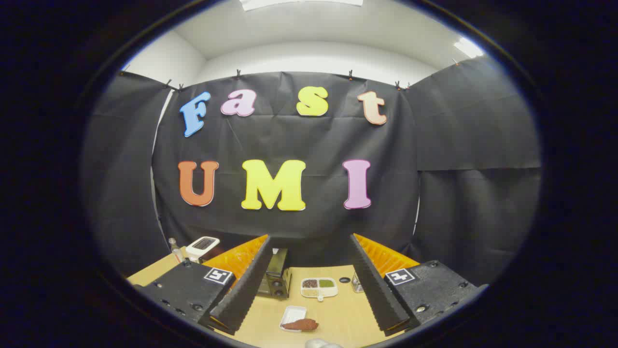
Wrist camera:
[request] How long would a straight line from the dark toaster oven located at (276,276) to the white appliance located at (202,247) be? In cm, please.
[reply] 44.9 centimetres
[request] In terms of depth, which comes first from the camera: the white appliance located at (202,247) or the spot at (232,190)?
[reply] The white appliance located at (202,247)
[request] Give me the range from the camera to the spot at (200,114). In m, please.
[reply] 0.754 metres
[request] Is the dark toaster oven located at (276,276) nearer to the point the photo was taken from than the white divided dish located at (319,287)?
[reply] Yes
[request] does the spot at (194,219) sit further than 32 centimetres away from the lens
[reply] Yes
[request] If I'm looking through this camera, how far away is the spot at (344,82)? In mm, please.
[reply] 847 millimetres
